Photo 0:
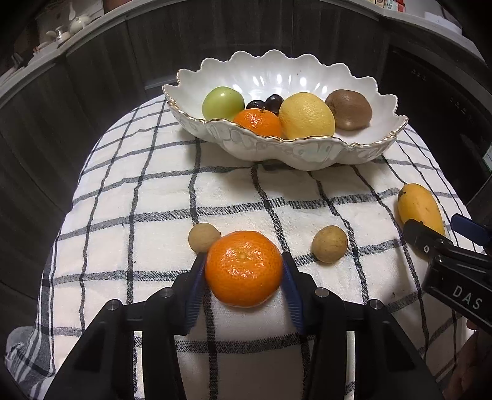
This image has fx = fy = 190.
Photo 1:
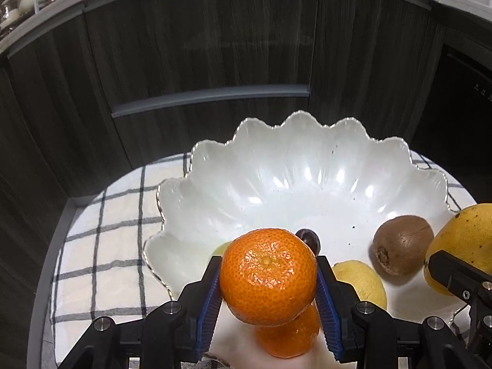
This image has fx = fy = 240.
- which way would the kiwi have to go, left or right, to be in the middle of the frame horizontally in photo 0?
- Left.
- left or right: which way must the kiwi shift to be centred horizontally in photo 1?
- Left.
